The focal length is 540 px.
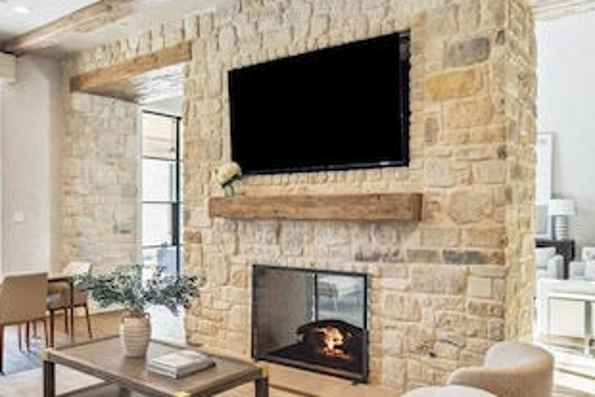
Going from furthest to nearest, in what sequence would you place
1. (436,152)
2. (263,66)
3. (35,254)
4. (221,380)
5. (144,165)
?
(144,165) > (35,254) > (263,66) > (436,152) > (221,380)

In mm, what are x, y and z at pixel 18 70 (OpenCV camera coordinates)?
(-3261, -1491, 6015)

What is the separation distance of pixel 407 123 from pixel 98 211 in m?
4.24

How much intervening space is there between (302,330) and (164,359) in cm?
185

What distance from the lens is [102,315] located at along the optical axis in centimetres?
644

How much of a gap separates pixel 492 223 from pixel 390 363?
1212 millimetres

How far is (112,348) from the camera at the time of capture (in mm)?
3210

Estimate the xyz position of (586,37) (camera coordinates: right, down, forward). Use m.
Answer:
(4.54, -2.55, 9.59)

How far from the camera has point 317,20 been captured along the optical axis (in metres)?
4.38

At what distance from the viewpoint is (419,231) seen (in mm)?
3885

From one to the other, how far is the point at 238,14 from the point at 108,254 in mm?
3552

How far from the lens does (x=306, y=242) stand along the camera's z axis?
4372mm

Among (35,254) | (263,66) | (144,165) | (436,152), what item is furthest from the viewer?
(144,165)

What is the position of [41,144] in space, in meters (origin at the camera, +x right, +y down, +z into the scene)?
(-3.09, -0.64, 6.20)

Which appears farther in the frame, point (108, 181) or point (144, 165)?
point (144, 165)

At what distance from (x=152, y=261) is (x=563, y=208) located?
6.41 m

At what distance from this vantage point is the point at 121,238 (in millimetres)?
6891

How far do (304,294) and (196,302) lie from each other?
3.62 feet

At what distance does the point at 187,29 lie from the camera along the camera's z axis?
5179 mm

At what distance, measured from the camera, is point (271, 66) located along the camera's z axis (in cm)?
455

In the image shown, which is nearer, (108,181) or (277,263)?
(277,263)

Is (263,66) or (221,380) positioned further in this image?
(263,66)

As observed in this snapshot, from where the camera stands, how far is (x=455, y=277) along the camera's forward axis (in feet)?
12.2
